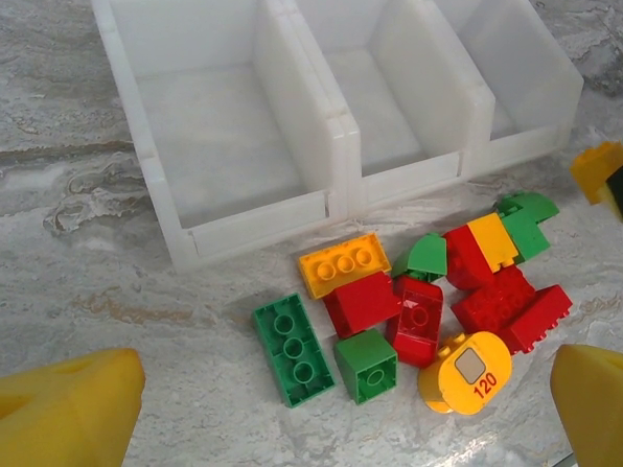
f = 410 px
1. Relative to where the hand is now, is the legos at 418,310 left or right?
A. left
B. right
B
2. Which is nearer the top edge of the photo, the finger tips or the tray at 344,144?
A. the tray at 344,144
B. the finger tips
A
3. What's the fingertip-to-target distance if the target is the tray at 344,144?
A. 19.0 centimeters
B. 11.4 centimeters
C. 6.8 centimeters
A
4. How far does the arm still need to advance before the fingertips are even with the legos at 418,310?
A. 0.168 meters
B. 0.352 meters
A
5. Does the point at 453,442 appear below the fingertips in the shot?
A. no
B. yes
B
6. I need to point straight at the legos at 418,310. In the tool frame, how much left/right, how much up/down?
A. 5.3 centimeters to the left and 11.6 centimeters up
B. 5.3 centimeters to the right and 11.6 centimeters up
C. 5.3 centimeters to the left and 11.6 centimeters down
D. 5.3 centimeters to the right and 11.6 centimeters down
D
